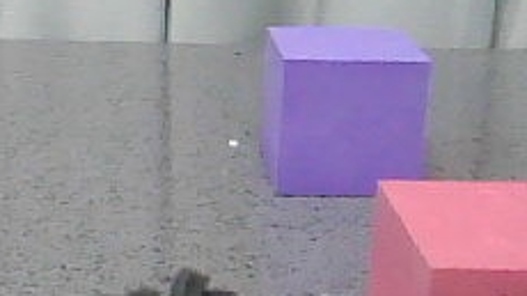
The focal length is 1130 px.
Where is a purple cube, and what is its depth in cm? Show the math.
Location: (347, 90)
Edges: (345, 28), (345, 193)
Span in pixels = 193 - 28 = 165 px
Real span: about 7.2 cm
Depth = focal length * real span / span in pixels = 1130 * 7.2 / 165 = 49.3 cm
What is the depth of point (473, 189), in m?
0.32
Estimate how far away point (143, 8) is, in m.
0.71
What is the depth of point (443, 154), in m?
0.53
